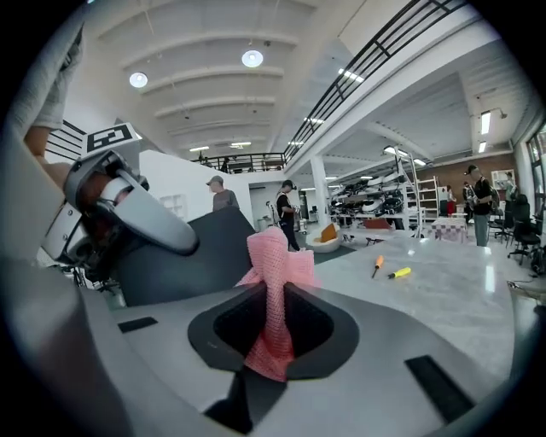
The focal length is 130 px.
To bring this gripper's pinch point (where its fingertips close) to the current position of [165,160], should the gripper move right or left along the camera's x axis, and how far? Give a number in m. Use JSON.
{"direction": "left", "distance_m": 3.391}

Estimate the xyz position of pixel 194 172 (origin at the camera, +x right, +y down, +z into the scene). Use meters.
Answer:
(-2.485, -1.438, 3.417)

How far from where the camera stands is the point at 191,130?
17.325 ft

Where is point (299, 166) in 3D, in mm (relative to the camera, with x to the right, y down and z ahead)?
(838, -1854, 4266)

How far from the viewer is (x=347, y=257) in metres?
0.579

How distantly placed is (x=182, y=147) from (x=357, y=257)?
9608mm

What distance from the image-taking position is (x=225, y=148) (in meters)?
7.539

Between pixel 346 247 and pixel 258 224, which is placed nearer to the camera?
pixel 346 247

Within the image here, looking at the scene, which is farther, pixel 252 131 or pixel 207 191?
pixel 252 131

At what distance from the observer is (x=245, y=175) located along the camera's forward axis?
5311mm

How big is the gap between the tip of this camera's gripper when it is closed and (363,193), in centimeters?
257.1

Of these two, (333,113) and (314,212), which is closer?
(333,113)

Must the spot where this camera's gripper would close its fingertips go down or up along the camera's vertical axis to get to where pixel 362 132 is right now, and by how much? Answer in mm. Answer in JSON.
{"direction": "up", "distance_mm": 2160}

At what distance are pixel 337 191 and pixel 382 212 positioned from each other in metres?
1.359

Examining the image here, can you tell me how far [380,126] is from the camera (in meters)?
2.003

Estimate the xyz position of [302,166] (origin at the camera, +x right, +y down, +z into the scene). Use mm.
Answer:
(919, -1838, 4221)

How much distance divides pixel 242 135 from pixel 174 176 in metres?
5.311

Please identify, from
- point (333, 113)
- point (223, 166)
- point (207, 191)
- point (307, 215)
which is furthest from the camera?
point (307, 215)

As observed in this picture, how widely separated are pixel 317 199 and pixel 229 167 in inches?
164.96

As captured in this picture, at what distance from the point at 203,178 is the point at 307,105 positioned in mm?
5549

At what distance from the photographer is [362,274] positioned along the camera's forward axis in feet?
1.340

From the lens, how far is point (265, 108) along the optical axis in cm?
508.0

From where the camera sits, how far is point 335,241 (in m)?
2.565

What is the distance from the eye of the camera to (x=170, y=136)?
511.3cm

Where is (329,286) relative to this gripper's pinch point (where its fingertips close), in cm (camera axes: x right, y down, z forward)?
(18.9, 17.1, 28.3)

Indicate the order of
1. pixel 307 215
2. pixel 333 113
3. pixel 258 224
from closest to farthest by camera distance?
pixel 333 113 → pixel 258 224 → pixel 307 215

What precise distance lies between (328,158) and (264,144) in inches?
227.23
